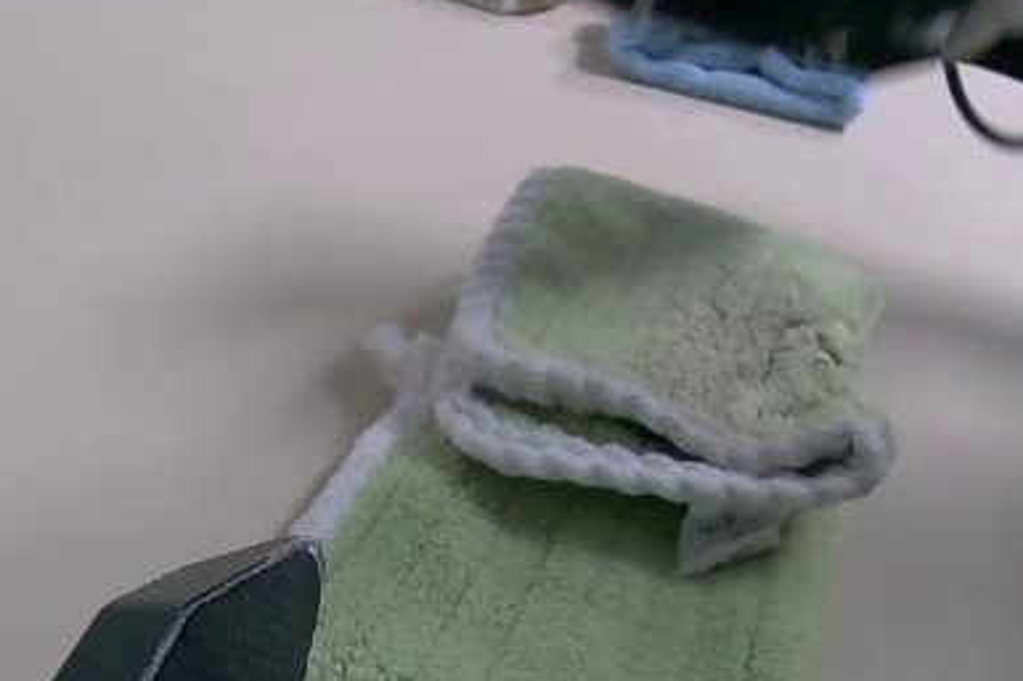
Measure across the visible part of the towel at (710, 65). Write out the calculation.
Real size ≈ 14.3 cm
Endpoints: (609, 40), (861, 103)
Size in the image = sqrt((861 - 609)^2 + (103 - 40)^2) = 260 px
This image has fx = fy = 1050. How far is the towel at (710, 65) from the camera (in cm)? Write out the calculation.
Distance from the camera = focal length * real size / size in the image = 1050 * 14.3 / 260 = 57.8 cm
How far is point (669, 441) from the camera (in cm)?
24.1
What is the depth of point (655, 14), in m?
0.241
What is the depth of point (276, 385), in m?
0.271
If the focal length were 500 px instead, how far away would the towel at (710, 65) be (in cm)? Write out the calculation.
Distance from the camera = focal length * real size / size in the image = 500 * 14.3 / 260 = 27.5 cm
